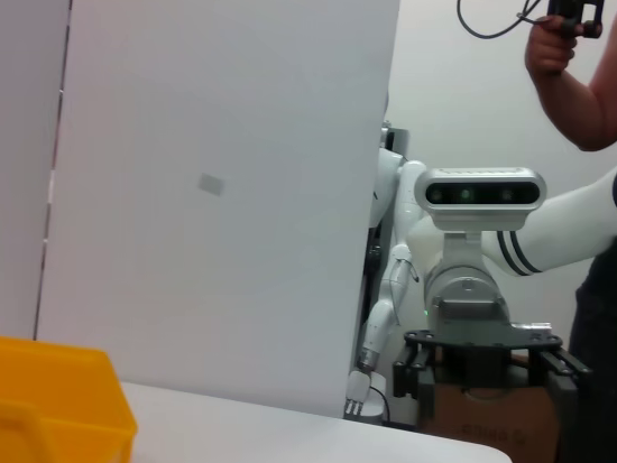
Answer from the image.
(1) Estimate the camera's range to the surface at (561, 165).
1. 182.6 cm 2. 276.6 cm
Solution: 2. 276.6 cm
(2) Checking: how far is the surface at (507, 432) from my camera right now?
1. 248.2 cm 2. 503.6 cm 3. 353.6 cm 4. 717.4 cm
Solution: 1. 248.2 cm
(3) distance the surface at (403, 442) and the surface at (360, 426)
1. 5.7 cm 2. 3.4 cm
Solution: 1. 5.7 cm
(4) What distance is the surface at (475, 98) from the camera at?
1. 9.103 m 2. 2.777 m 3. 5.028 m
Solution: 2. 2.777 m
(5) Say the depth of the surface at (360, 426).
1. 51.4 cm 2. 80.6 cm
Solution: 2. 80.6 cm
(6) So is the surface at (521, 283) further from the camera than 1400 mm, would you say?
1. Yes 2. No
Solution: 1. Yes
